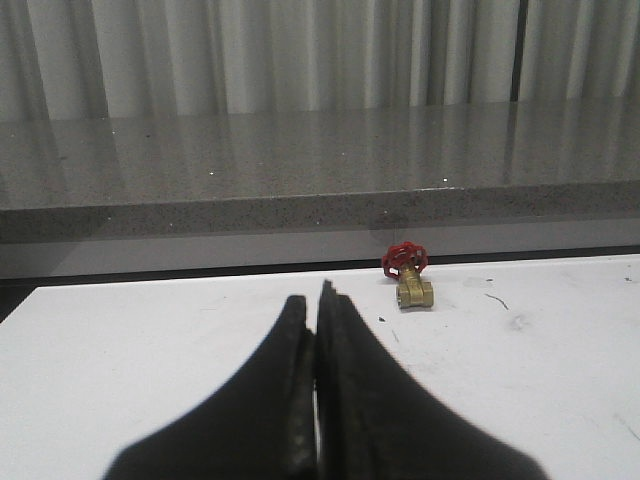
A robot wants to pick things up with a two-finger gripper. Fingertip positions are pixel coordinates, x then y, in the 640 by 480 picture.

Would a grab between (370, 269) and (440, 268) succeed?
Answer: Yes

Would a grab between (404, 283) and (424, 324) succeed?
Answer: No

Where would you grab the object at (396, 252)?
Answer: [[379, 284], [446, 287]]

